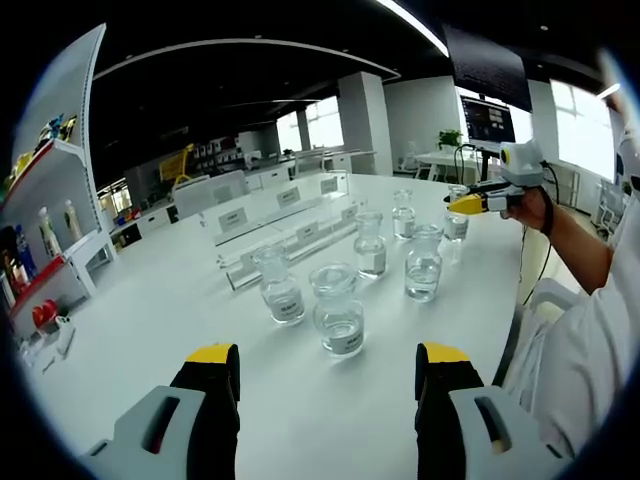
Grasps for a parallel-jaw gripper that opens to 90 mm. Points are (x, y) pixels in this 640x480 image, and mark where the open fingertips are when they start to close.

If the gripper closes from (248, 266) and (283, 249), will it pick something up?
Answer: No

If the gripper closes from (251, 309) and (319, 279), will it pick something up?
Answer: No

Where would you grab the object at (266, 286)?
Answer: [[242, 284], [309, 265]]

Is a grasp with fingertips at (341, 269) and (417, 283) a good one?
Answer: No

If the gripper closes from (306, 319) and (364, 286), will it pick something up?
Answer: Yes

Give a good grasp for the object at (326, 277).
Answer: [[302, 309], [372, 298]]

